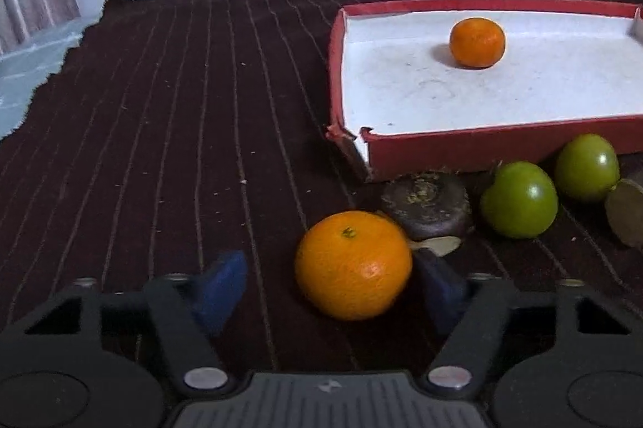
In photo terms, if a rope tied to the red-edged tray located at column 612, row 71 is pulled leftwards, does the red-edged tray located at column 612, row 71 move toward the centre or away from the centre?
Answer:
Toward the centre.
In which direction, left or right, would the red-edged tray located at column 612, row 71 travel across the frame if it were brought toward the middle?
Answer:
Left.
